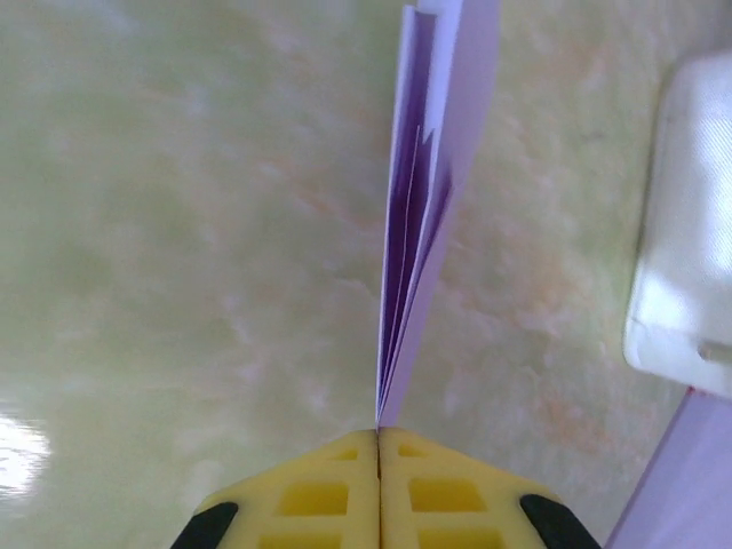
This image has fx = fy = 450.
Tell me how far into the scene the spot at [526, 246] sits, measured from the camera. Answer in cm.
Looks like 26.6 centimeters.
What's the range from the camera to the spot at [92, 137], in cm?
Somewhere near 13.1 centimeters.
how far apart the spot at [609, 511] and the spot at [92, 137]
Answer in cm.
I'd say 51.1 centimeters.
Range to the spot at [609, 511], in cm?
Roughly 42.8 centimeters.
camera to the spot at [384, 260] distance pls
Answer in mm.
It's 203 millimeters away.
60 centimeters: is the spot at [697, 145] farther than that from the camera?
No.
